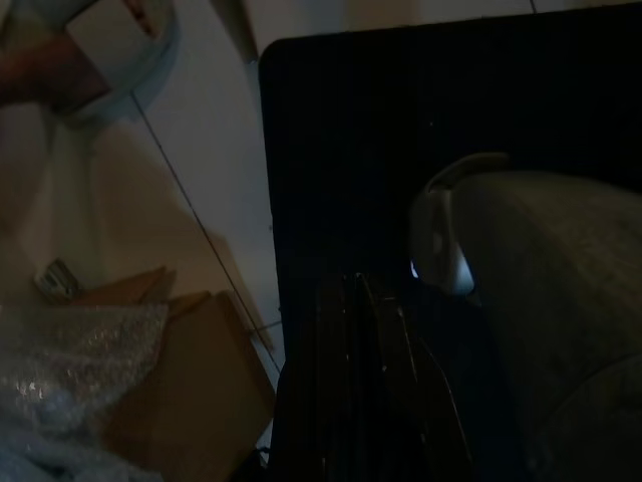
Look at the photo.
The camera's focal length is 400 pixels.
(1) Which lies at a shorter distance from the camera: the surface at column 154, row 378 or the surface at column 170, row 104? Answer in JSON.
Solution: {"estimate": "surface at column 154, row 378"}
(2) How far away does the surface at column 198, row 200 sit from the point where this was shot? [centimeters] Answer in JSON.
Solution: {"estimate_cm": 70.6}
(3) Of the surface at column 146, row 359 and the surface at column 60, row 31, which lies nearer to the camera? Answer in JSON.
Solution: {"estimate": "surface at column 146, row 359"}
(4) At what distance from the camera does the surface at column 25, row 323 appear? [centimeters] Answer in JSON.
Solution: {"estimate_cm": 49.1}
(5) How much distance separates the camera from the surface at column 295, row 165? [centimeters] Answer in JSON.
Solution: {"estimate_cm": 64.6}
(6) Measure how far the surface at column 170, row 104 and the surface at column 60, row 31 are from each other. [centimeters] Answer in JSON.
Solution: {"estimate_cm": 18.1}
